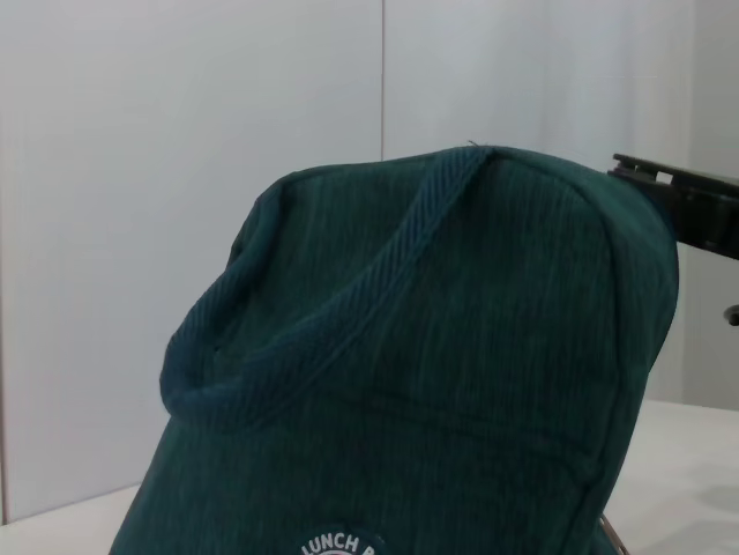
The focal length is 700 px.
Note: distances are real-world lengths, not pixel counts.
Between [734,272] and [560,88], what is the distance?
68.7 centimetres

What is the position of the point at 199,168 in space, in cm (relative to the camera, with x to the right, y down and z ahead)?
(-12.2, -8.4, 52.8)

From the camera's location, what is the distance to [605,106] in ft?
3.673

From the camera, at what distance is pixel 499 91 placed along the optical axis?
0.862 metres

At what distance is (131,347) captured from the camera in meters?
0.493

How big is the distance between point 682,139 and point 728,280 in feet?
0.982

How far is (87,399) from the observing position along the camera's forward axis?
18.57 inches

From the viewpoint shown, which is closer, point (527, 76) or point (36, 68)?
point (36, 68)

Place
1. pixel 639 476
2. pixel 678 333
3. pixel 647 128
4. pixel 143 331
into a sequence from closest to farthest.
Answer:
pixel 143 331 → pixel 639 476 → pixel 647 128 → pixel 678 333

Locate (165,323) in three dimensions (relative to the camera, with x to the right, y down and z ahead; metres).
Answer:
(-0.143, 0.031, 0.514)

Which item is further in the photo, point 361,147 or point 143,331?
point 361,147

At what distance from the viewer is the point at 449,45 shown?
77.4 cm

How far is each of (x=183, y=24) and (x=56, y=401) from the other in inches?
10.85

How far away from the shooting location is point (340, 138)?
64.5 cm

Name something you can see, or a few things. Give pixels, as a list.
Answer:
- handle (327, 333)

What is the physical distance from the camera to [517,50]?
892mm

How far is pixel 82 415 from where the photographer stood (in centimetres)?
47.0

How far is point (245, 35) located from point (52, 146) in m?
0.187
